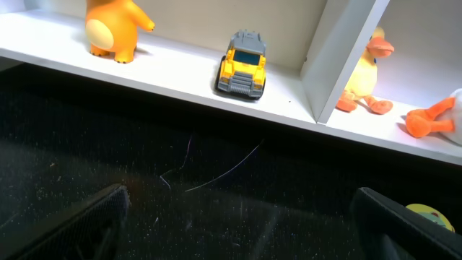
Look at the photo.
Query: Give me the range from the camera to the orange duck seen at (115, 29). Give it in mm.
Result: Approximately 299 mm.
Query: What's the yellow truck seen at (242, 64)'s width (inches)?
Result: I'd put it at 2.3 in.
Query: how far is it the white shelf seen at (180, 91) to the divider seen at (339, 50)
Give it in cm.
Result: The distance is about 20.3 cm.
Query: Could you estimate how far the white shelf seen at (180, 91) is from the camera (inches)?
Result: About 11.7 in from the camera.
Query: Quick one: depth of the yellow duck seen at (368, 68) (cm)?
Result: 34.4 cm or so.
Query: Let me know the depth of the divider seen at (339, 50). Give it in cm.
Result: Its depth is about 28.5 cm.
